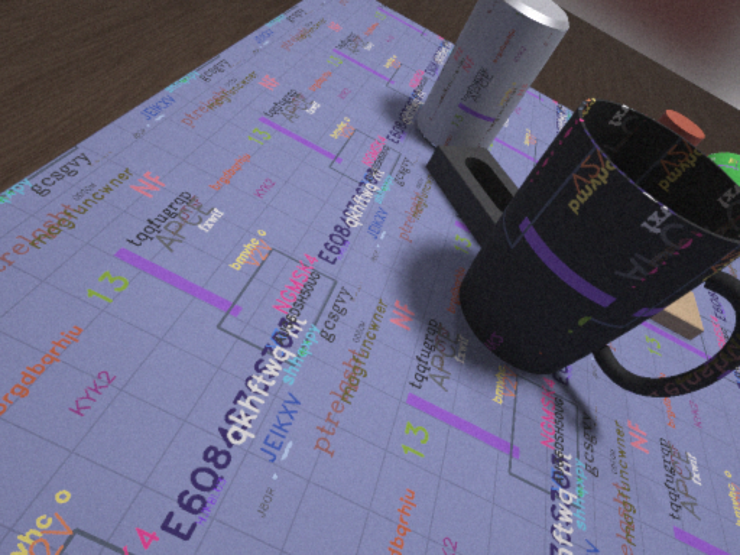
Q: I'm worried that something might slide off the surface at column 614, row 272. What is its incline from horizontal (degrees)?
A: 88 degrees
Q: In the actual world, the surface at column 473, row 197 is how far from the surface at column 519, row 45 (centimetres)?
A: 11 centimetres
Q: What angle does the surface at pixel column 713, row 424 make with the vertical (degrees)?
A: 90 degrees
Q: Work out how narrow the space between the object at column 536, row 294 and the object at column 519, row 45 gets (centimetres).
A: 11 centimetres
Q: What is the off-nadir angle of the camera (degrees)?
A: 47 degrees
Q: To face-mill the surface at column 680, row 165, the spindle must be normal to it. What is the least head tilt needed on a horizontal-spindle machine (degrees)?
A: 0 degrees
